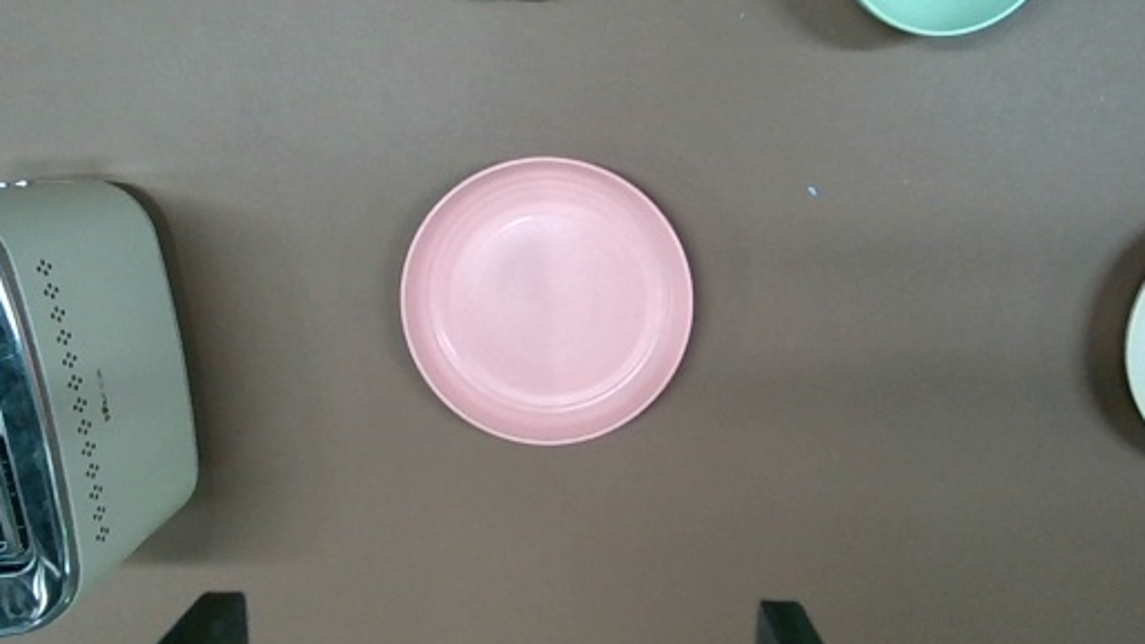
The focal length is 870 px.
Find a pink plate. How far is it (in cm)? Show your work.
Position in the image: (544, 299)
Opposite edges: (399, 300), (693, 300)
Size in pixels = 693 - 399 = 294 px
Actual size ~ 20.2 cm
Depth = focal length * actual size / size in pixels = 870 * 20.2 / 294 = 59.8 cm
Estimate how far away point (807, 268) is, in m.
0.59
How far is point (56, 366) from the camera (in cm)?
47.8
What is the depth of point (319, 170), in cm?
59.1
